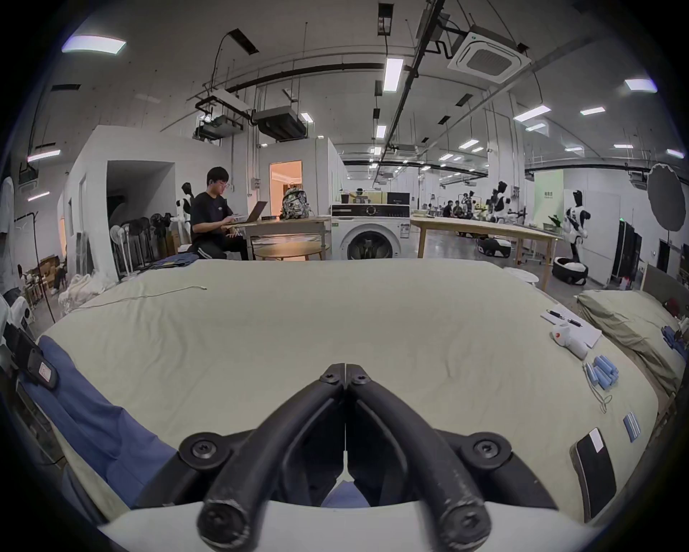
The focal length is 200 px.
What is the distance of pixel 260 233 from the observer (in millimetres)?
1717

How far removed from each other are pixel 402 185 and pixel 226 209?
707.7 cm

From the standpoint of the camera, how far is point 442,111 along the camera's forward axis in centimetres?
578.8

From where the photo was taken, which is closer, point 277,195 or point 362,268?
point 362,268

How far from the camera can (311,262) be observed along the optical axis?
97.3 centimetres

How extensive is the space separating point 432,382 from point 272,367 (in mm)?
285

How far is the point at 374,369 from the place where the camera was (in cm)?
33.6

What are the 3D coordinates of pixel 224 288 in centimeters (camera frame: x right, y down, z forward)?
(-44.0, 4.5, 66.9)

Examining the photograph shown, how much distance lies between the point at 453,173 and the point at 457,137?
1670 mm

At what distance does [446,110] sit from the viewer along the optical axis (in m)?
5.616

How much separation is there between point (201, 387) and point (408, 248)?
149.9 cm

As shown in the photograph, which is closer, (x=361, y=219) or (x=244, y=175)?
(x=361, y=219)

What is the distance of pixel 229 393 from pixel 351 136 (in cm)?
902.4

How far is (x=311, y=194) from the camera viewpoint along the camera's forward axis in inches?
240.80

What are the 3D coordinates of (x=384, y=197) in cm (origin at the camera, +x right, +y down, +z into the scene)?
(156.5, -304.1, 744.1)

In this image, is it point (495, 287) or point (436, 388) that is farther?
point (495, 287)

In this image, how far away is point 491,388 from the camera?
25.3 cm

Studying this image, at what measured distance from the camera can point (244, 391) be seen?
0.907ft

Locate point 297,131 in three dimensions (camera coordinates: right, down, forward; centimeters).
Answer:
(-140.2, -429.1, 500.0)

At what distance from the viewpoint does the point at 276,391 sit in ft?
0.941

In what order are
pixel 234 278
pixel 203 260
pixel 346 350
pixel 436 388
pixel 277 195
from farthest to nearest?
pixel 277 195, pixel 203 260, pixel 234 278, pixel 346 350, pixel 436 388

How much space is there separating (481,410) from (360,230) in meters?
1.380

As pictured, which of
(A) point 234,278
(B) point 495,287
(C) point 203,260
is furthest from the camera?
(C) point 203,260
